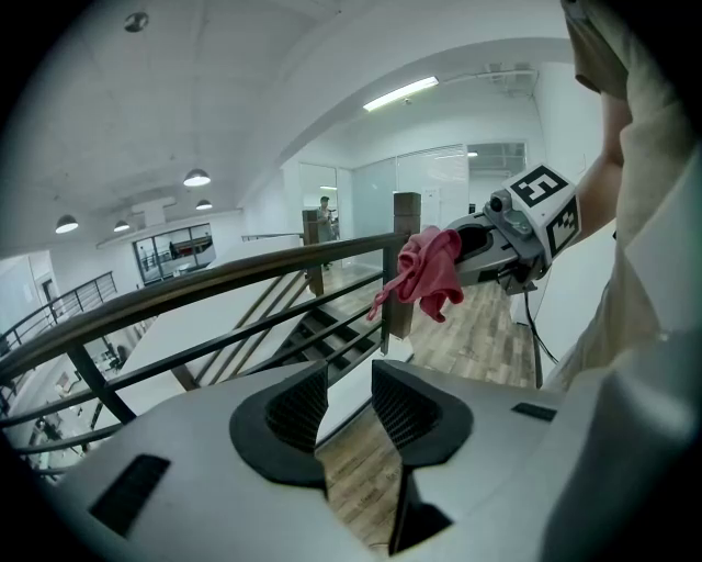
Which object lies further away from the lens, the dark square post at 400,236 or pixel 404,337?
pixel 404,337
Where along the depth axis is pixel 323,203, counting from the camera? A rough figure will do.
344 centimeters
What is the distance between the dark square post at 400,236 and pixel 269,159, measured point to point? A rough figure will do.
282 centimeters
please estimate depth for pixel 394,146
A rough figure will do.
272 centimeters
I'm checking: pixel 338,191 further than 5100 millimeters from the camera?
no
